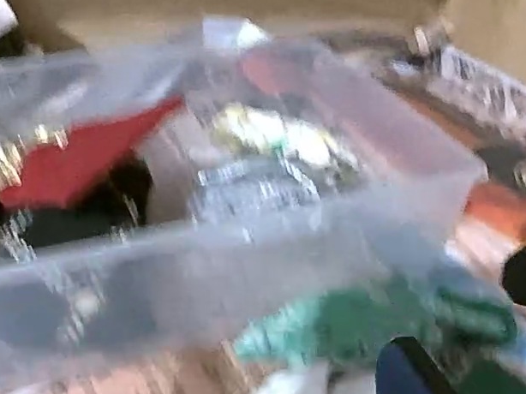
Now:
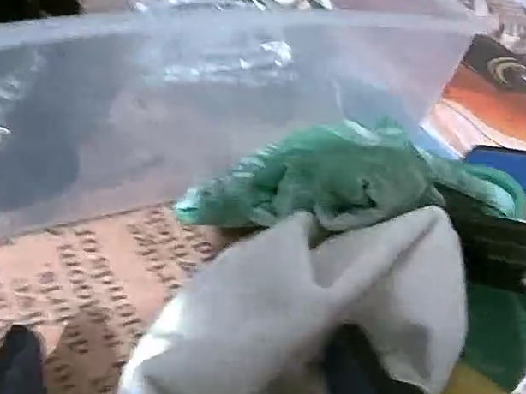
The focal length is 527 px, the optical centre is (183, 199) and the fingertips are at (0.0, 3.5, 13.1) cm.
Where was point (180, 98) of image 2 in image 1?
[234, 269]
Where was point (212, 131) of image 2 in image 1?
[262, 284]
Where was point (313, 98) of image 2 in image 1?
[343, 247]
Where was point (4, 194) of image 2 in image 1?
[102, 341]
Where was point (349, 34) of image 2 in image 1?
[369, 203]
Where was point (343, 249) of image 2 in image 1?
[348, 382]
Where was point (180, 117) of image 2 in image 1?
[235, 280]
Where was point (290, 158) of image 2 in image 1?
[318, 315]
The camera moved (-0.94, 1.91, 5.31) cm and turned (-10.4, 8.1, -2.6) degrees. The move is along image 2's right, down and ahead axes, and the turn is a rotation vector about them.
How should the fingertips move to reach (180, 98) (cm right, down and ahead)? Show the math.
Match in image 1: (234, 269)
Lens distortion: small
Corrected for the turn = (234, 269) rotated by (10.4, -8.1, 2.6) degrees = (158, 173)
Disparity in y = 173 − 98 = 75 px
Pixels from centre = 173 − 199 = -26 px
Depth = (focal length × move down − pixels from centre × move ahead) ÷ disparity = (527 × 1.91 − (-26) × 5.31) ÷ 75 = (1006.57 − (-138.06)) ÷ 75 = 1144.63 ÷ 75 = 15.3 cm
Right of the camera = (x − centre x) × depth ÷ focal length = (180 − 183) × 15.3 ÷ 527 = -0.1 cm
Down from the camera = (y − centre y) × depth ÷ focal length = (98 − 199) × 15.3 ÷ 527 = -2.9 cm
From the fingertips = (right, down, depth) − fingertips = (-0.1, -2.9, 15.3) − (0.0, 3.5, 13.1) = (-0.1, -6.4, 2.2) cm
Is that point where the fingertips would close? no
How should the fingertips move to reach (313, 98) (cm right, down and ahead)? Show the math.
Match in image 1: (343, 247)
Lens distortion: too large to triangulate
Depth by eye ≈ 16.8 cm
Right of the camera ≈ 4.3 cm
Down from the camera ≈ -3.3 cm
From the fingertips = (right, down, depth) − fingertips = (4.3, -3.3, 16.8) − (0.0, 3.5, 13.1) = (4.3, -6.8, 3.7) cm
Is that point where the fingertips would close? no
